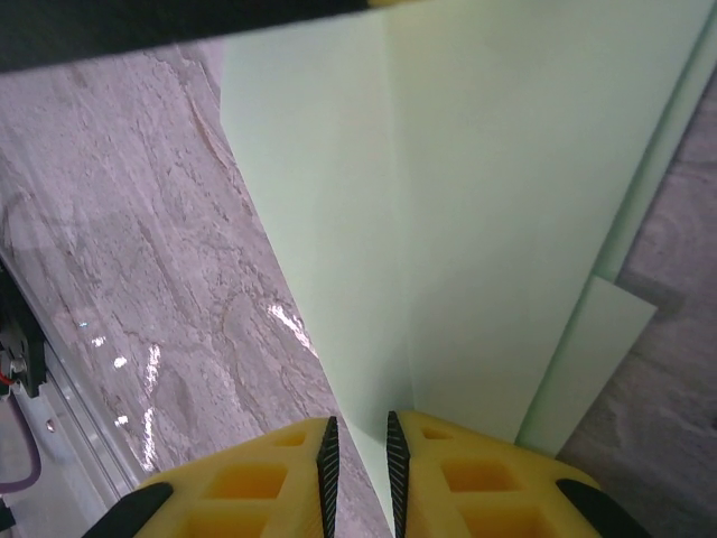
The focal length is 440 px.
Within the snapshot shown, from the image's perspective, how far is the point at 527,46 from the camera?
63 millimetres

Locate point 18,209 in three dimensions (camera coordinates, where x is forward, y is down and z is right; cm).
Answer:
(27.5, -3.8, -21.7)

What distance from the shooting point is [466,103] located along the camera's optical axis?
0.071 m

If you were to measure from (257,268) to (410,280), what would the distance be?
0.165 feet

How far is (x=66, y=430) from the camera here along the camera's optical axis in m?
0.309

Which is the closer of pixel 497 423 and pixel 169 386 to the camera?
pixel 497 423

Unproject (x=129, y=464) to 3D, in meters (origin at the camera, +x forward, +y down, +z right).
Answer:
(0.232, 0.104, -0.124)

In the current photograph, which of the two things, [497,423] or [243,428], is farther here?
[243,428]

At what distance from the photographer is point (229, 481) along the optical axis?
70 millimetres

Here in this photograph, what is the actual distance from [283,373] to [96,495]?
25.8 centimetres

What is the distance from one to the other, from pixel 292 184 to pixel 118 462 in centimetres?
22.8

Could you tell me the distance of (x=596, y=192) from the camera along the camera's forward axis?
6.1 cm

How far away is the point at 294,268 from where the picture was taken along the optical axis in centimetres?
10.8

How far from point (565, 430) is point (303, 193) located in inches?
2.77

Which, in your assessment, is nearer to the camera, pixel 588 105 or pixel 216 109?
pixel 588 105

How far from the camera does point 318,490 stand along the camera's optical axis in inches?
2.62

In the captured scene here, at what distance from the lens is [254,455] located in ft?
0.234
